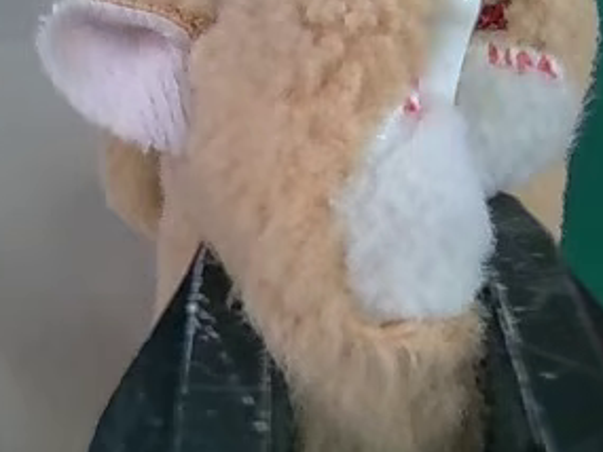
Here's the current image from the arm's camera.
Quick check: how far is point x=286, y=239 from point x=510, y=199, in millimeters? Reply in plain English.
I get 28 millimetres.
How far does the camera sit from point x=358, y=309, in millimeters? Reply in plain English.
Around 66 millimetres.
Checking: how far is point x=286, y=239 from my camera right now, in millimeters? Reply in plain English.
It's 68 millimetres away.
I'm trying to figure out if point x=214, y=15 or point x=149, y=189 is closer to the camera. Which? Reply in plain English.
Point x=214, y=15 is closer to the camera.
How far is point x=227, y=123 from where the picture was taken, in millimeters? Reply in plain English.
Approximately 74 millimetres.
